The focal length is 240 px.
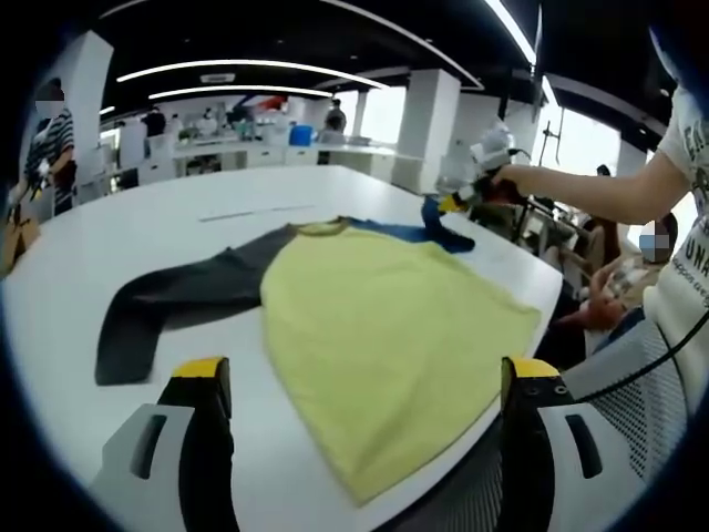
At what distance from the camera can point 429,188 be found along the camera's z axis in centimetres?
393.1

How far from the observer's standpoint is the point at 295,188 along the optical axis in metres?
0.699

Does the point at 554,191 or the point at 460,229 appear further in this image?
the point at 460,229

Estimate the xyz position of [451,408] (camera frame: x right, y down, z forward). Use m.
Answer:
(0.079, 0.132, 0.174)

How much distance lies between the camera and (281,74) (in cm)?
400.5

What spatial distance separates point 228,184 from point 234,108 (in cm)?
544.7

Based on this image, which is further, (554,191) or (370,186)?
(370,186)

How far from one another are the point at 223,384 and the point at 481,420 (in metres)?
0.209

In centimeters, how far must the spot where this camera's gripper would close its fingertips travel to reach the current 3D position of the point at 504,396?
8.1

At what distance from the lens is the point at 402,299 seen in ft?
0.999

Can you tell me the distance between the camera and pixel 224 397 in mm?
78

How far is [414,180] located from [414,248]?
360.3cm

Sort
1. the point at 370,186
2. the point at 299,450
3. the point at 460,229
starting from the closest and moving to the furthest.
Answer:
the point at 299,450
the point at 460,229
the point at 370,186

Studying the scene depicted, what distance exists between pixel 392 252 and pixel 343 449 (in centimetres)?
32.9

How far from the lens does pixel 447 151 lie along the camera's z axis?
3.803 metres

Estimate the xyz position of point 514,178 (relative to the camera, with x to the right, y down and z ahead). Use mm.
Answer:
(258, -144, 326)

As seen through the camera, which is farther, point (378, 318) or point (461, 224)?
point (461, 224)

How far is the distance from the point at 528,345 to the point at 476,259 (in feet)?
0.785

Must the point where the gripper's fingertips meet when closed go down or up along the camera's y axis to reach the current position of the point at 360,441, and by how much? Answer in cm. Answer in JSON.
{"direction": "down", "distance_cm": 8.6}

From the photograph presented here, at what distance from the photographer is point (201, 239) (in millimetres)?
360

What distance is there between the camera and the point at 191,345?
0.185 metres

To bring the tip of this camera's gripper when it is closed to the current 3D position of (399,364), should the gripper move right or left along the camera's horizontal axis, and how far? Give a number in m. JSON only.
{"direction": "right", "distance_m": 0.037}

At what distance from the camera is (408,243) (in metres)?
0.457

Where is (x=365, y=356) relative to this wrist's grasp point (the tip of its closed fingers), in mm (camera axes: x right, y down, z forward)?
(3, 41, 94)

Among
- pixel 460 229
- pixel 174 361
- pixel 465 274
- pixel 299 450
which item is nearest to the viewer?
pixel 299 450

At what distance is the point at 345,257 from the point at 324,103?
6.322 m

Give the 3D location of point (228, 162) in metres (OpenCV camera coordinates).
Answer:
(-2.338, -1.733, 3.307)
